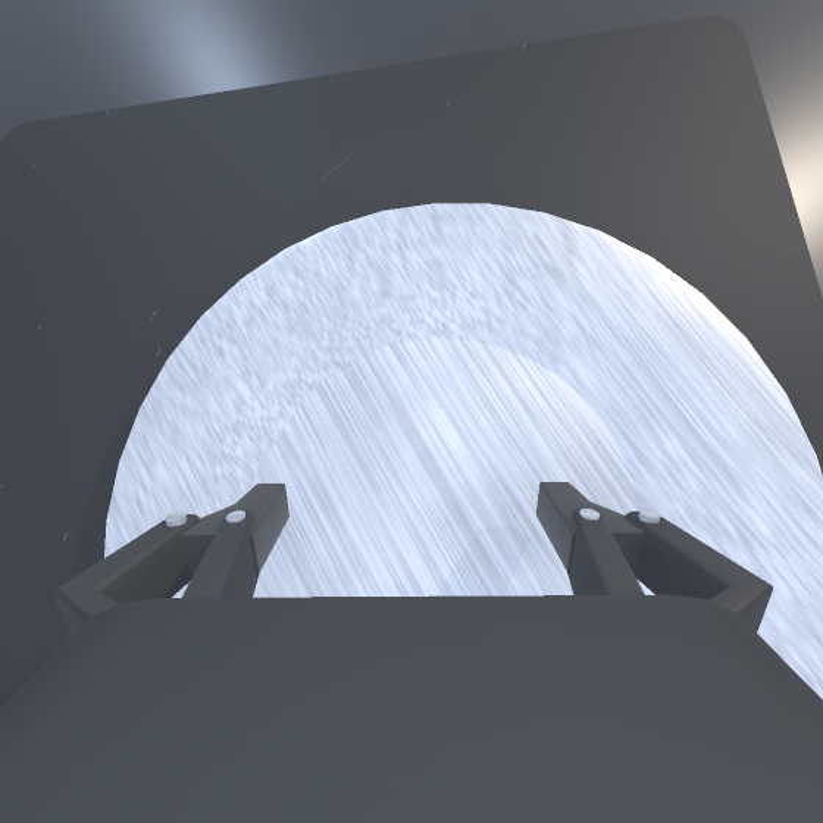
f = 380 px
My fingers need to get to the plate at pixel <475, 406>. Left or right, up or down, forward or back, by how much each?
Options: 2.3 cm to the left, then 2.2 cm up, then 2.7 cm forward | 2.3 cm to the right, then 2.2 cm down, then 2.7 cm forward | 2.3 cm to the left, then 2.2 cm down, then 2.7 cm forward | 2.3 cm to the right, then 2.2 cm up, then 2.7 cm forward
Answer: 2.3 cm to the right, then 2.2 cm up, then 2.7 cm forward
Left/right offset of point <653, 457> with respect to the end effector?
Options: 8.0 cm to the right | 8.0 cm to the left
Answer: 8.0 cm to the right
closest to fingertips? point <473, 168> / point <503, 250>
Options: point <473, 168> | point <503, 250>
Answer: point <503, 250>
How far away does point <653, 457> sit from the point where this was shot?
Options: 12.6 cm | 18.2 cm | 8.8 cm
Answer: 12.6 cm
